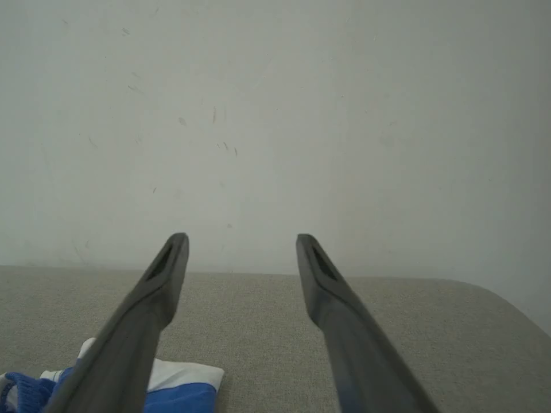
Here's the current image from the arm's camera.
depth reading for pixel (325, 220) (cm): 55.8
depth of pixel (25, 175) (cm): 56.4
pixel (480, 136) minus pixel (530, 340) depth (cm): 14.2
